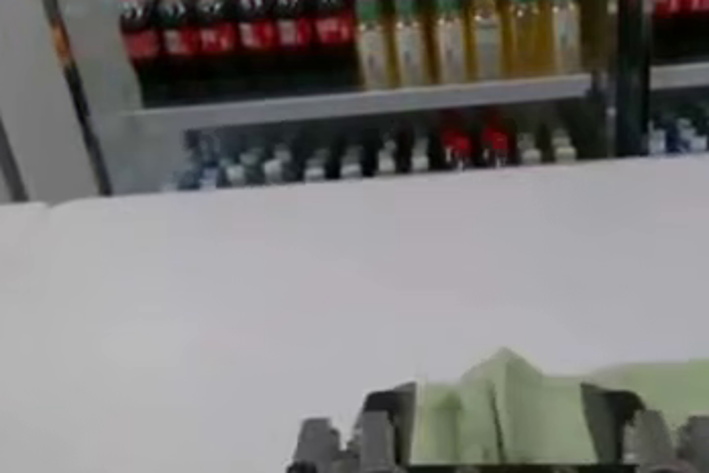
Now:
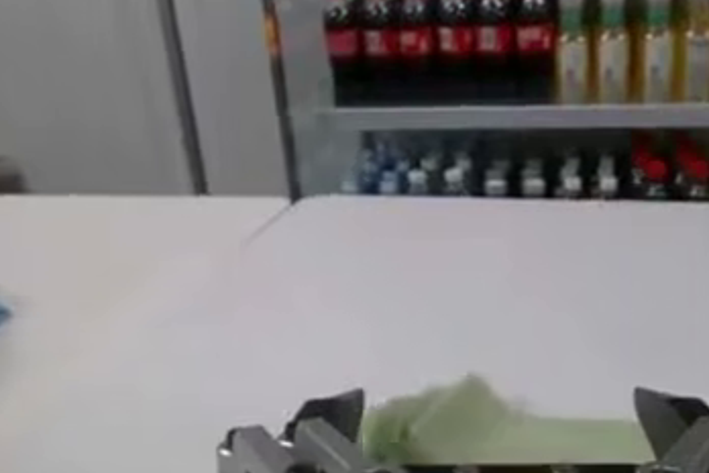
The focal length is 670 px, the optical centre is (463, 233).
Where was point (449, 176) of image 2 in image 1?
[267, 168]
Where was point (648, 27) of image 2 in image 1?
[440, 13]
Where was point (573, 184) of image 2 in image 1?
[388, 166]
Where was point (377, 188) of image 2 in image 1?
[197, 185]
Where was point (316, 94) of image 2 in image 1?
[122, 98]
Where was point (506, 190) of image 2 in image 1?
[324, 177]
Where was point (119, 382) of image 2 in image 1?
out of view
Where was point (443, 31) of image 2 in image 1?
[243, 27]
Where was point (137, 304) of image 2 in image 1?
out of view
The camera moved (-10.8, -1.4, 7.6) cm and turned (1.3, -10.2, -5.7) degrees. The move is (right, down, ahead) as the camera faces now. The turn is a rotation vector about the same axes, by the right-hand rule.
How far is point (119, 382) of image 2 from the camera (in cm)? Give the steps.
In image 1: out of view, so can't triangulate
Depth ≈ 34.9 cm
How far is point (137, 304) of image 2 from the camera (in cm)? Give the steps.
In image 1: out of view, so can't triangulate
Depth ≈ 42.4 cm
